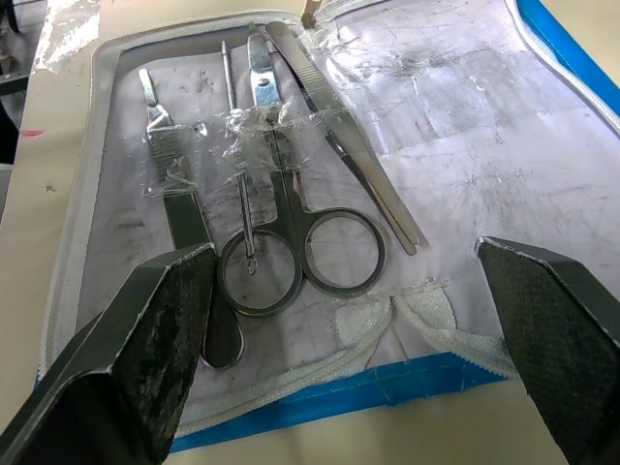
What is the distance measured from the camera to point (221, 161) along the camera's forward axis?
0.126 m

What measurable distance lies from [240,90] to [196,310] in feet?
0.305

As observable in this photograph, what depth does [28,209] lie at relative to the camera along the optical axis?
0.418 ft

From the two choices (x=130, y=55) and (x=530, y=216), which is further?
(x=130, y=55)

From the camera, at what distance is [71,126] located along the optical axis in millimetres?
152

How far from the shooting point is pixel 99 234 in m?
0.118

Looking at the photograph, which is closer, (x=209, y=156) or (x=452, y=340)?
(x=452, y=340)

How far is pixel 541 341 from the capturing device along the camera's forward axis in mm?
72

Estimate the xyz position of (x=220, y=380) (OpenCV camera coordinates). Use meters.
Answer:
(-0.021, 0.036, 0.090)

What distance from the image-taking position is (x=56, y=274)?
0.353 ft

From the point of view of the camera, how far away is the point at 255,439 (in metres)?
0.084

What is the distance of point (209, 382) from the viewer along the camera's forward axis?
0.090 metres

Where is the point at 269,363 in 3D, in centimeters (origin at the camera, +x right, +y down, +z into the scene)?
(-1.0, 3.2, 9.2)

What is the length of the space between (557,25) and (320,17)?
0.323 feet

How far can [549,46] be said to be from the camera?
14.4 centimetres

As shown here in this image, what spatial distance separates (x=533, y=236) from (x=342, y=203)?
0.053 m

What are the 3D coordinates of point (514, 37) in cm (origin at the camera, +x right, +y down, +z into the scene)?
(8.2, -7.7, 14.9)

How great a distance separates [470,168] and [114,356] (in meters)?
0.106

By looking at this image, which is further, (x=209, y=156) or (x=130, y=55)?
(x=130, y=55)

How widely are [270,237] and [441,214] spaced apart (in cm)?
4.9

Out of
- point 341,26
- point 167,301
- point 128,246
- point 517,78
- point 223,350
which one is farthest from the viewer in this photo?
point 341,26

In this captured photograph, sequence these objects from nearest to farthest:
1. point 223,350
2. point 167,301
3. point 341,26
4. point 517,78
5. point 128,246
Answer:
1. point 167,301
2. point 223,350
3. point 128,246
4. point 517,78
5. point 341,26
